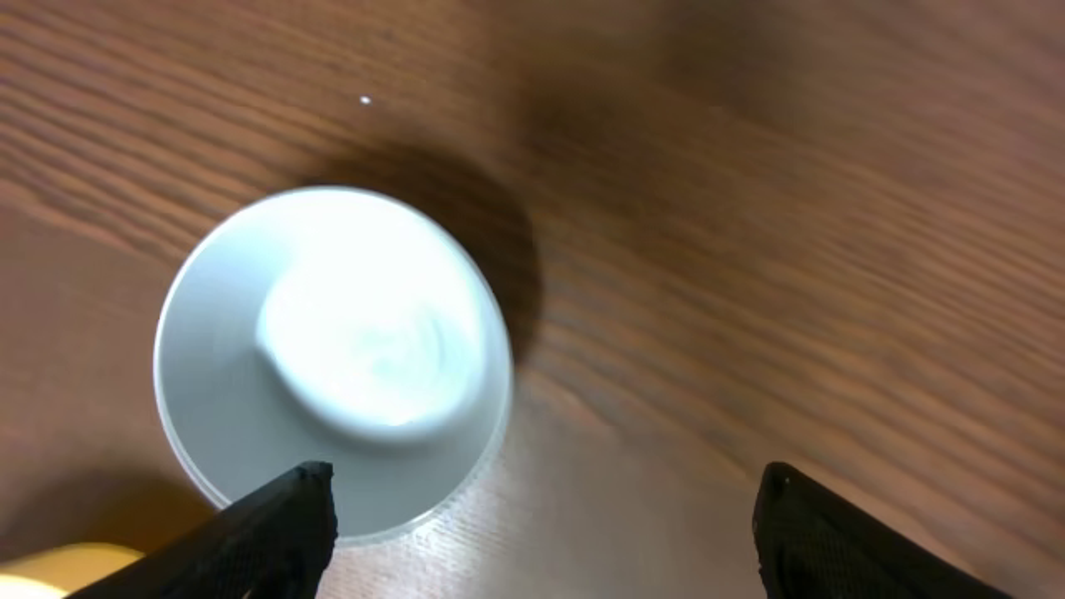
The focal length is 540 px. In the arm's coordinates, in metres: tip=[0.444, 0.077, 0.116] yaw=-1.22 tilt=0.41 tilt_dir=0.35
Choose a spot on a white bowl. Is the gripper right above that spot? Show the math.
White bowl: pixel (335, 363)
Where the gripper would land: (532, 372)
Gap right in the image ≈ -0.081 m
Gap up in the image ≈ 0.002 m
Image right, in the arm's axes = (cos(yaw), sin(yaw)) = (cos(-1.22), sin(-1.22)) = (0.344, -0.939)
Image up, in the arm's axes = (-sin(yaw), cos(yaw)) = (0.939, 0.344)
Move = gap right * image right + gap up * image up = -0.081 * (0.344, -0.939) + 0.002 * (0.939, 0.344) = (-0.026, 0.077) m
New position = tip + move = (0.444, 0.077) + (-0.026, 0.077) = (0.418, 0.154) m
Length of the move = sqrt((-0.026)^2 + 0.077^2) = 0.081 m
Lined up (within 0.02 m)? 0.081 >= 0.02, so no
